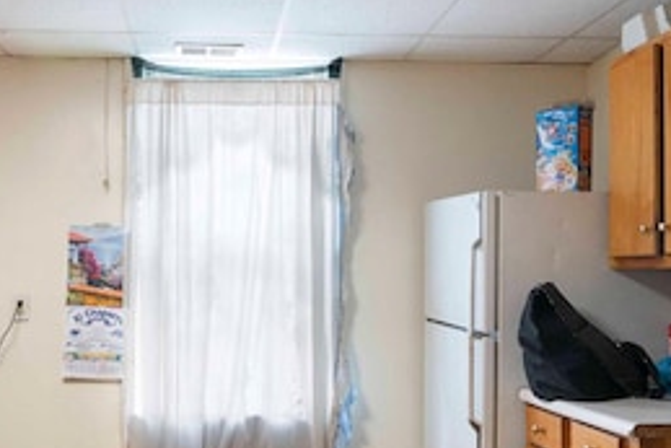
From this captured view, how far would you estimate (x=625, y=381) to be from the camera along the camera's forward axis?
8.85 ft

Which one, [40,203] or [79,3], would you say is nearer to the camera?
[79,3]

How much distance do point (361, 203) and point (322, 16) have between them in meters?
0.97

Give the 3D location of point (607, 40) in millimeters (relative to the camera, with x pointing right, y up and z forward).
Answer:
(1118, 772, 3504)

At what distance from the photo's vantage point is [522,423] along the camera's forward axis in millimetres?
2917

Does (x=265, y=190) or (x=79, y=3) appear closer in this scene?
(x=79, y=3)

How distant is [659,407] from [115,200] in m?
2.34

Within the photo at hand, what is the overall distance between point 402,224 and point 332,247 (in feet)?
1.21

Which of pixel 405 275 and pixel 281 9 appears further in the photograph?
pixel 405 275

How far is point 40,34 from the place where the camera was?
312cm

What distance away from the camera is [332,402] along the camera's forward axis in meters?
3.51

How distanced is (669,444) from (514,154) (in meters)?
1.83

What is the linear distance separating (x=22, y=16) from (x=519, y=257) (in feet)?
6.88

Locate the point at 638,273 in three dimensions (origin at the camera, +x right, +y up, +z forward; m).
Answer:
(1.10, -0.19, 3.07)

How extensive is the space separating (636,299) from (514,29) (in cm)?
117

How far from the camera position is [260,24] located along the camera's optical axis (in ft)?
10.1

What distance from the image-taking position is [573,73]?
3868mm

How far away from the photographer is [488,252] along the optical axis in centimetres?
291

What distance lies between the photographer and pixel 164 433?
3383mm

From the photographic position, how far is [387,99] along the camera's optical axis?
12.2 ft

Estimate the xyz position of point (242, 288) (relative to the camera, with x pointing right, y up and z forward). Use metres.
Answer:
(-0.44, -0.30, 3.48)
